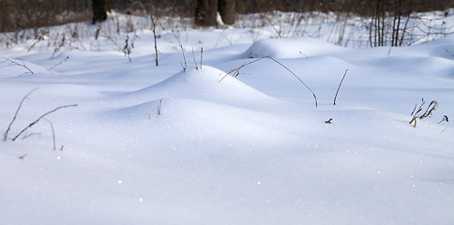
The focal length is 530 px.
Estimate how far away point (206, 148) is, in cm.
206.5
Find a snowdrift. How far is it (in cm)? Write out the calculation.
Location: (291, 48)
Edge pixels: (242, 54), (345, 49)
Size in the image = sqrt((345 - 242)**2 + (54 - 49)**2) = 103 px
Physical size ~ 80.4 cm
Depth = focal length * physical size / size in the image = 530 * 80.4 / 103 = 413.7 cm
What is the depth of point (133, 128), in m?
2.153
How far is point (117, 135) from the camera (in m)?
2.119
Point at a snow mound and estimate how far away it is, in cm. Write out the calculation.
Location: (204, 88)
Edge pixels: (124, 96), (276, 99)
Size in the image = sqrt((276 - 124)**2 + (99 - 96)**2) = 152 px
Physical size ~ 74.6 cm
Depth = focal length * physical size / size in the image = 530 * 74.6 / 152 = 260.1 cm
